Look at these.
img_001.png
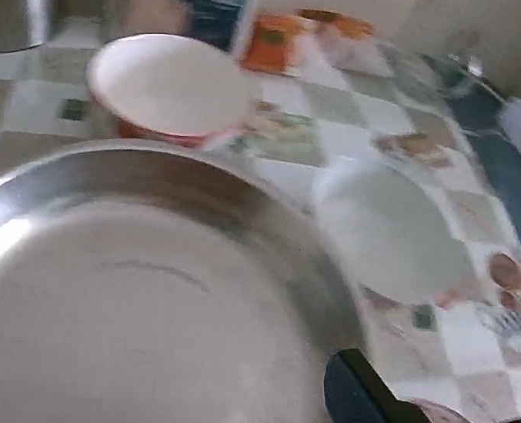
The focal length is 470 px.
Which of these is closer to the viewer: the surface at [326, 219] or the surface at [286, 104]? The surface at [326, 219].
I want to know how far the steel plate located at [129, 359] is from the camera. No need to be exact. Around 9 in.
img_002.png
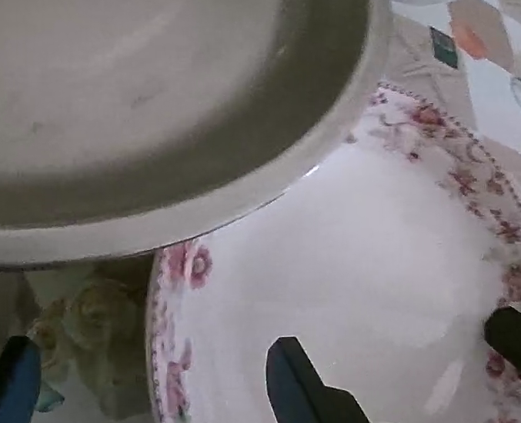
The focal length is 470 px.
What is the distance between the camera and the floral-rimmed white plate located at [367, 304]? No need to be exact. Around 7 in.
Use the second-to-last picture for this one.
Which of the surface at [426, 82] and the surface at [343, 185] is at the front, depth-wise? The surface at [343, 185].
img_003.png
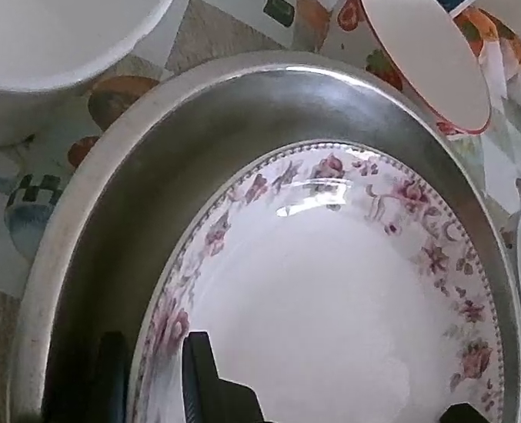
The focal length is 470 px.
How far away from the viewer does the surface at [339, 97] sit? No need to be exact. Around 7 in.
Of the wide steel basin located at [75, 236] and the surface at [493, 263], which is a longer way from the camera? The surface at [493, 263].
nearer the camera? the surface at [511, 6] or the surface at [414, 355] The surface at [414, 355].
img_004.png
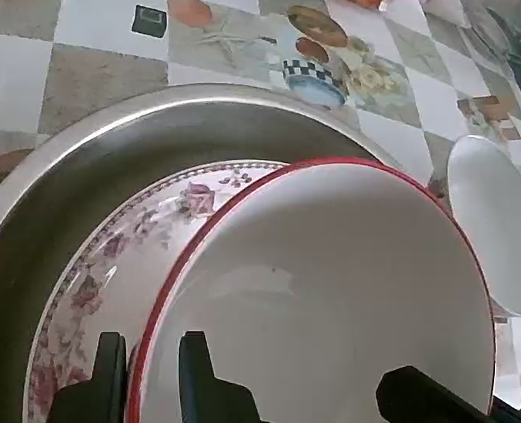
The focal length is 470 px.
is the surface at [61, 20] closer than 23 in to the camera Yes.
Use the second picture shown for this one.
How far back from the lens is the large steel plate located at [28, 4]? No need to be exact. Around 5 in.
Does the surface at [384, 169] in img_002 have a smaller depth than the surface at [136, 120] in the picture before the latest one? No.
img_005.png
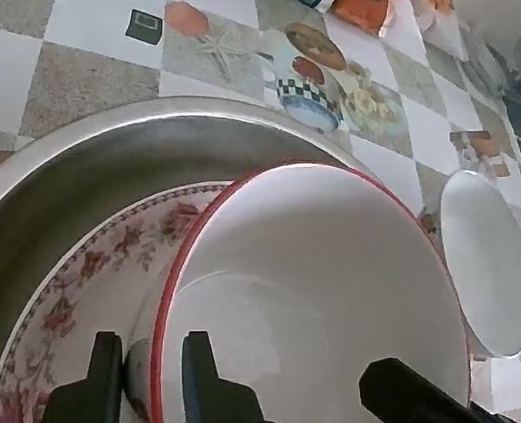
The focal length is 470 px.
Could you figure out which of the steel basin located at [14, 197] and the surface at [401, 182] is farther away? The surface at [401, 182].
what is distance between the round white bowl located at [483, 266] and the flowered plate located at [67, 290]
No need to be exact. Around 11 in.
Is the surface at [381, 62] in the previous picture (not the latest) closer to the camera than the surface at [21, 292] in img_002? No.
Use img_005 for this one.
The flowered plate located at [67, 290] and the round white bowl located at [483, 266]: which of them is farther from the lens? The round white bowl.
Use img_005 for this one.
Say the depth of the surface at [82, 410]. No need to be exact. Around 3 in.
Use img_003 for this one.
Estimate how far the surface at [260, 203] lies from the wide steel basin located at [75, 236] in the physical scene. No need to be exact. Around 3 in.
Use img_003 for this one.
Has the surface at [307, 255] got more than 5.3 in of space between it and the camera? Yes.
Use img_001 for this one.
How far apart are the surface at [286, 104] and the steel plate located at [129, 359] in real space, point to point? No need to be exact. Around 12 in.
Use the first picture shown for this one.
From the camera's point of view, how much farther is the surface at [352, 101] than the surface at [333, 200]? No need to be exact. Around 6 in.
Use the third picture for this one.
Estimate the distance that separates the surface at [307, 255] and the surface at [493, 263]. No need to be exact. Around 4 in.
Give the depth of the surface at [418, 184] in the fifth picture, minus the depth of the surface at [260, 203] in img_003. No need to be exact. 7 in.
